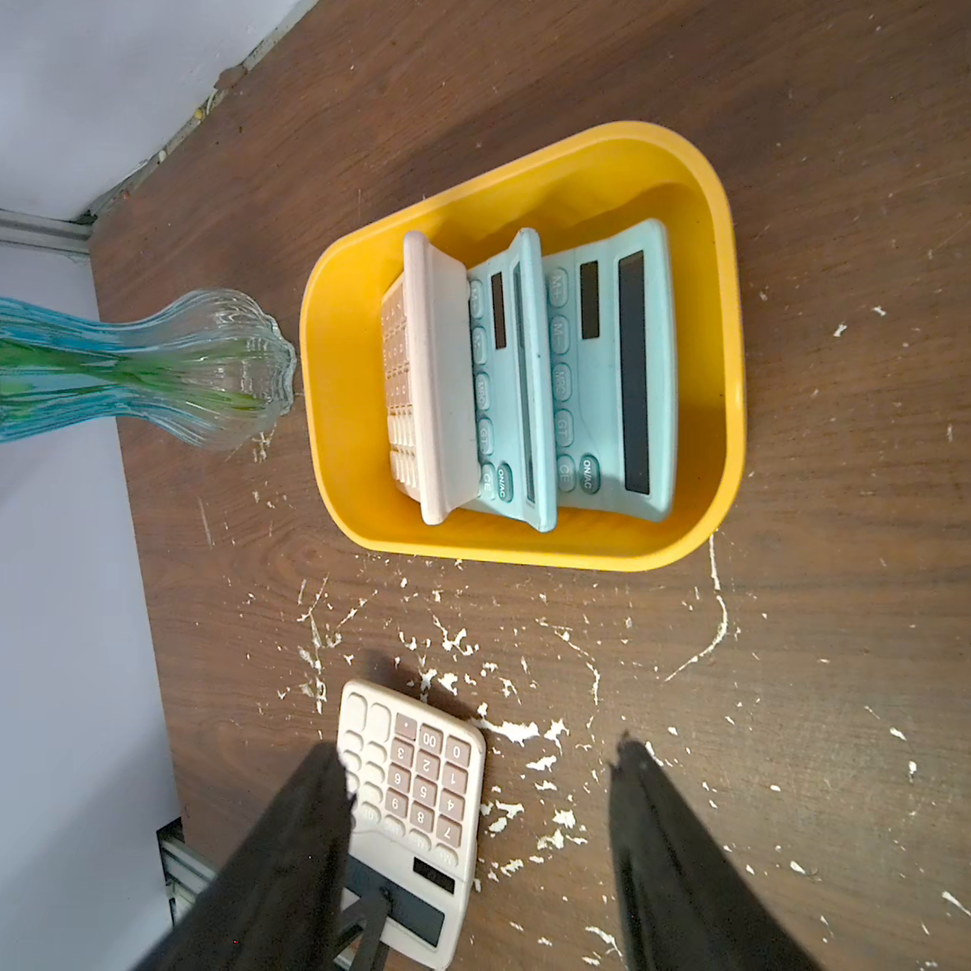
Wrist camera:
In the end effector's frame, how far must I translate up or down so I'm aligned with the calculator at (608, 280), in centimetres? It's 4.6 cm up.
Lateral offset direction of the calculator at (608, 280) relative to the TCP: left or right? My answer: right.
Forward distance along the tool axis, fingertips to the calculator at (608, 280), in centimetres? About 19.6 cm, forward only.
